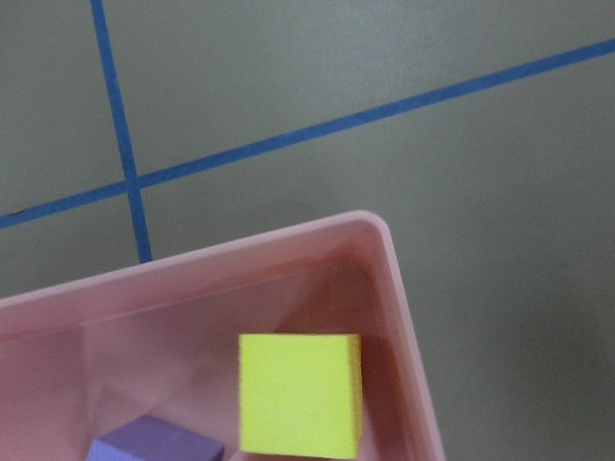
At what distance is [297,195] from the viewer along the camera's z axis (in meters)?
0.327

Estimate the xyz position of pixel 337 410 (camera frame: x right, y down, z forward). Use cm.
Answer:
(1.5, 9.0, 22.0)

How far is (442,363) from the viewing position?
29.6cm

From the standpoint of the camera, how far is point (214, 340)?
31.0 centimetres

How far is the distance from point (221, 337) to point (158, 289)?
65 millimetres

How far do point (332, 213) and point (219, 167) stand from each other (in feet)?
0.307

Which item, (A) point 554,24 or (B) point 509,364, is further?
(A) point 554,24

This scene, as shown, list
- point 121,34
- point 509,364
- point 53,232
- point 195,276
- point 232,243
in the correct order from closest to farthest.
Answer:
point 232,243, point 195,276, point 509,364, point 53,232, point 121,34

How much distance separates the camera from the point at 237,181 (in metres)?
0.333

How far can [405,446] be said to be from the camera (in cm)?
28.5

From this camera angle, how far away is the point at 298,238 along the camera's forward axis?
0.731ft

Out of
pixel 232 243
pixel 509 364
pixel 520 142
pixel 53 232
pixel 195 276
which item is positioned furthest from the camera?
pixel 53 232

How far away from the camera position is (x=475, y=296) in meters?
0.302

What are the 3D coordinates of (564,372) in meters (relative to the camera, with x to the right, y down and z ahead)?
(0.168, 0.094, 0.289)

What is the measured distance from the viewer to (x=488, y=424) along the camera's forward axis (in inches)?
11.31

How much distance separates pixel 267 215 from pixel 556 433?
0.788 feet

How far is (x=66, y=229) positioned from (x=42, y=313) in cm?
9.7

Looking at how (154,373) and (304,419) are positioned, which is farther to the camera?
(154,373)

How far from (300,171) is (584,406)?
246 millimetres

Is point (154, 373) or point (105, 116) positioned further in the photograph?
point (105, 116)

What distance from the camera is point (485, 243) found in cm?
30.8

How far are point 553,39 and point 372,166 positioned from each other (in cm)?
16.5

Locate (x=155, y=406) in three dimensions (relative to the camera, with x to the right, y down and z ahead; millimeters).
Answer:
(-106, 123, 307)
